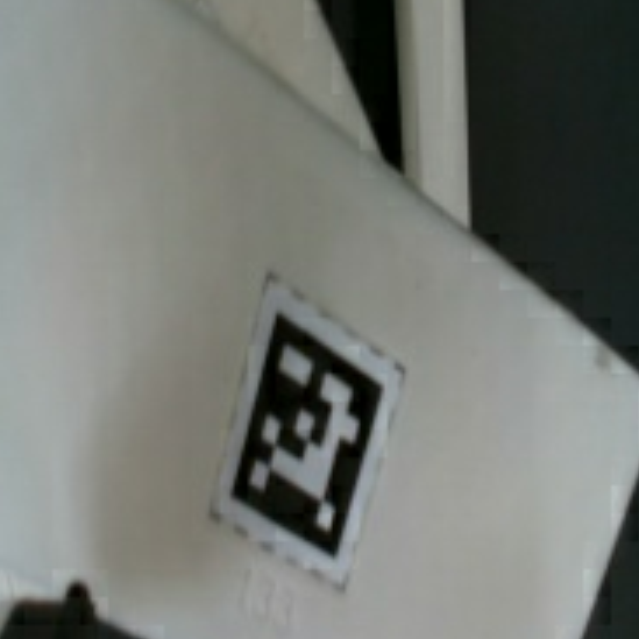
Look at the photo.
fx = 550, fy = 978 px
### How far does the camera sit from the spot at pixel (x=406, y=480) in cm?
About 9.6 cm.

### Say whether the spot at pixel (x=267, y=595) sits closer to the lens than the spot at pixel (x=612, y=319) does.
Yes.

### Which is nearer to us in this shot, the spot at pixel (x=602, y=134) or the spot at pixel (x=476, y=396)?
The spot at pixel (x=476, y=396).

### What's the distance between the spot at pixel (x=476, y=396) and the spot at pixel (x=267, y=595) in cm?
About 4.1 cm.

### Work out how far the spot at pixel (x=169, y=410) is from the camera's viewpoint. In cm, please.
About 8.8 cm.

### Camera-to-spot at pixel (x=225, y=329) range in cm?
About 8.7 cm.

